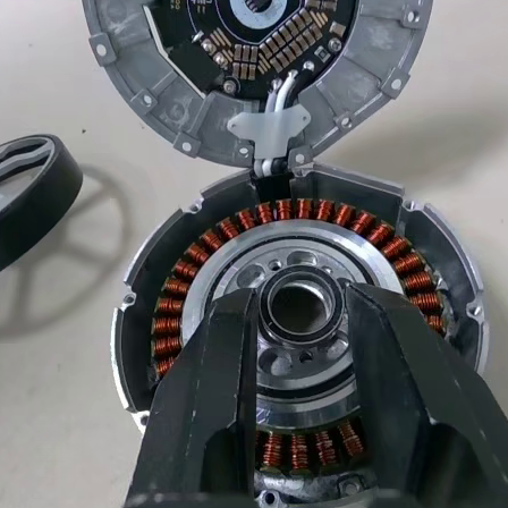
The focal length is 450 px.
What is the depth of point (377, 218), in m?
0.133
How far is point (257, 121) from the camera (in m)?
0.130
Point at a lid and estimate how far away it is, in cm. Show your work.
Location: (199, 53)
Opposite edges: (109, 73), (408, 73)
Apparent size = 408 − 109 = 299 px
True size ≈ 8.4 cm
Depth = focal length × true size ÷ apparent size = 450 × 8.4 ÷ 299 = 12.6 cm
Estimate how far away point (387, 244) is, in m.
0.126
